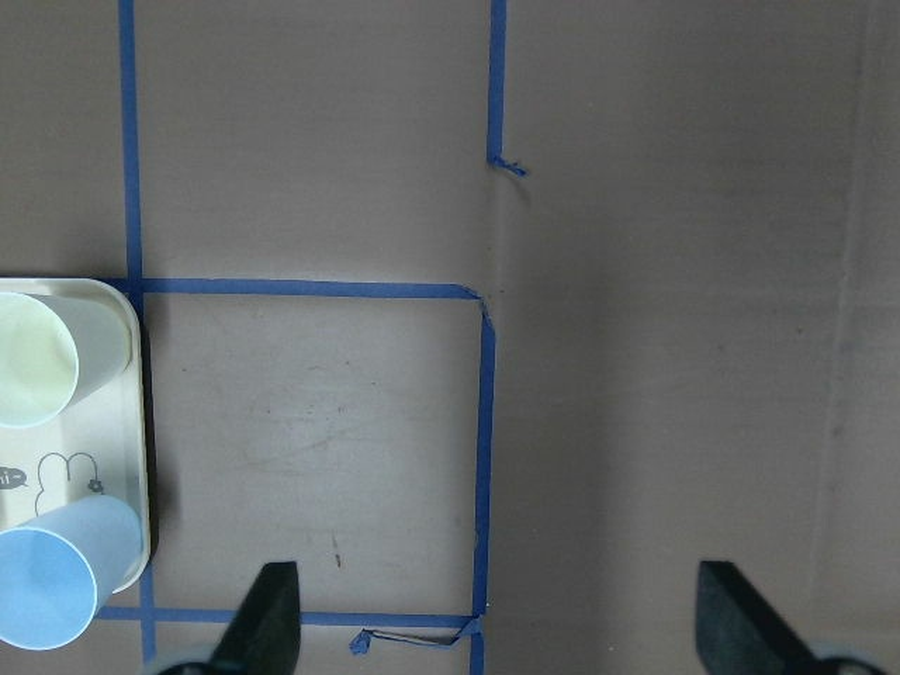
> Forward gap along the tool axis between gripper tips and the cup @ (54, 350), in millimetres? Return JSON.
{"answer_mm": 290}
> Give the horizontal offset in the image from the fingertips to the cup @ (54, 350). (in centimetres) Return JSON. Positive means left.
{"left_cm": 29}
